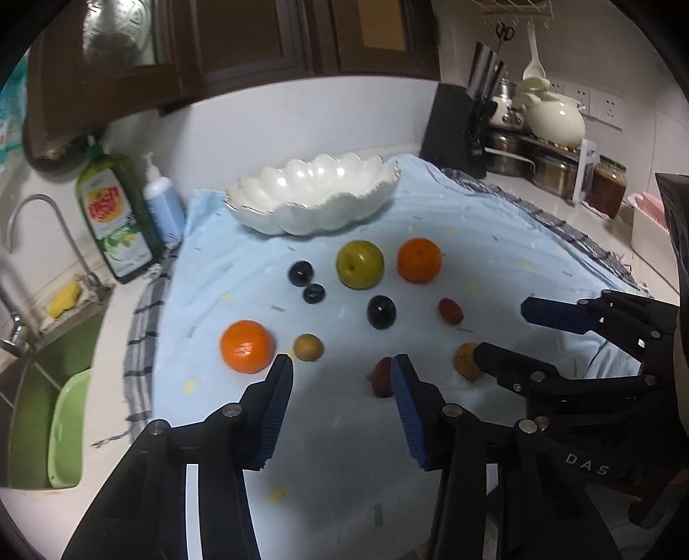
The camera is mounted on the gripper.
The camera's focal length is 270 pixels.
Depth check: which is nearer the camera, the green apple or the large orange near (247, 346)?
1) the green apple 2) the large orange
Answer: 2
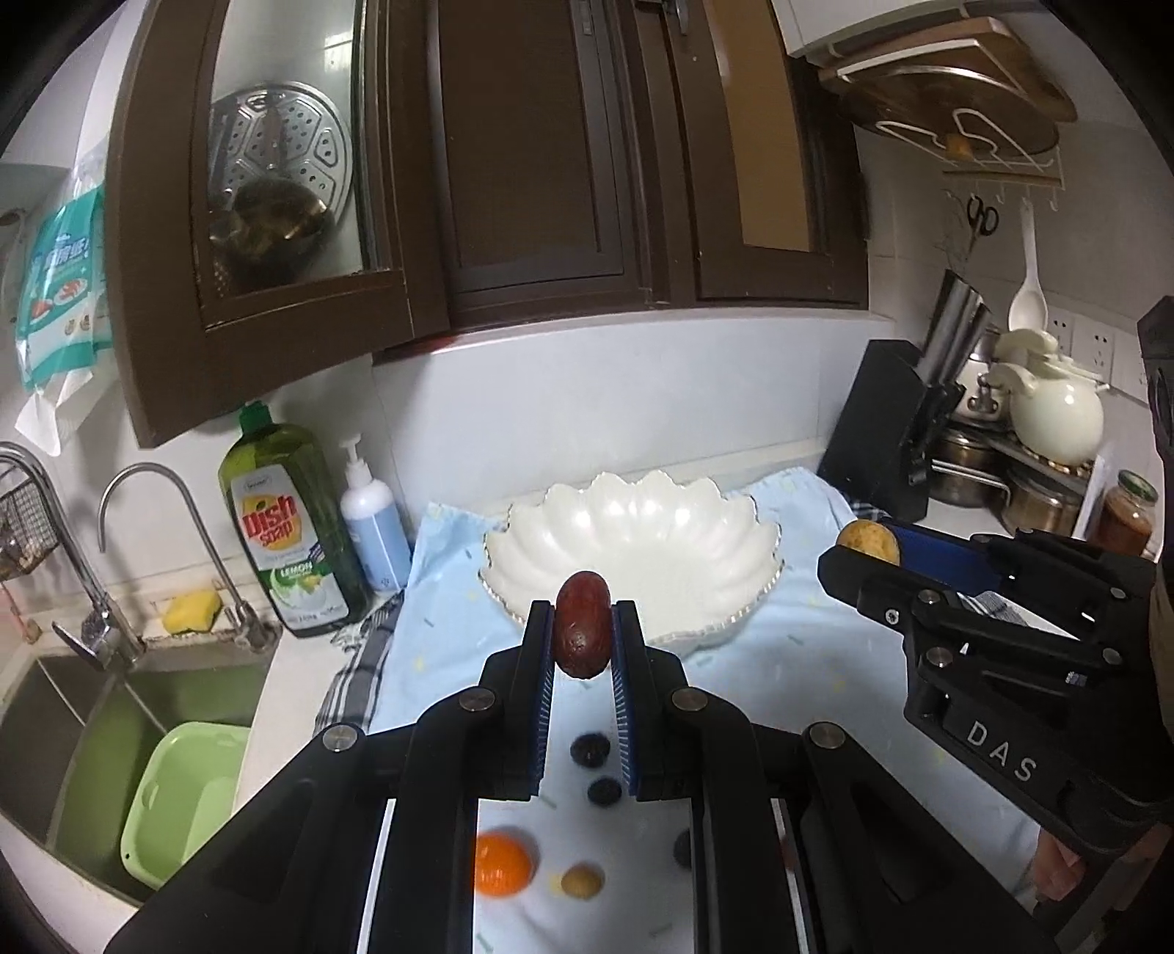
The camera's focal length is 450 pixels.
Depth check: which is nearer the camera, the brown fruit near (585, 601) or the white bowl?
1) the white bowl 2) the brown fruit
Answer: 2
